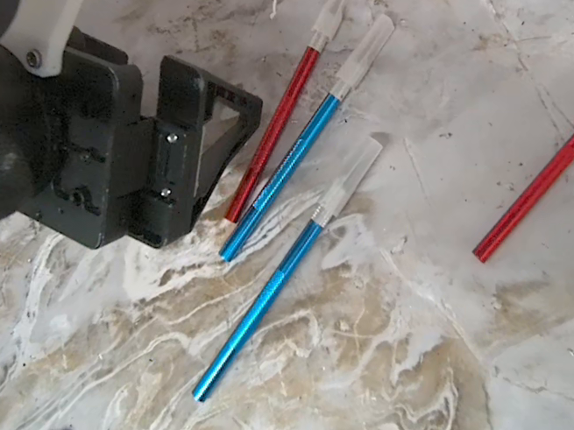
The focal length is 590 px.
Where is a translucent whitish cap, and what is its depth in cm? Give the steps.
Position in the image: (377, 35)
Edges: (334, 95), (391, 20)
Size in the image = √((391 − 334)² + (95 − 20)²) = 94 px
Real size ≈ 4.7 cm
Distance = focal length × real size / size in the image = 590 × 4.7 / 94 = 29.5 cm
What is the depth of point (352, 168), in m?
0.30
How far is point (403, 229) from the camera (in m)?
0.29
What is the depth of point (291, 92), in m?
0.31
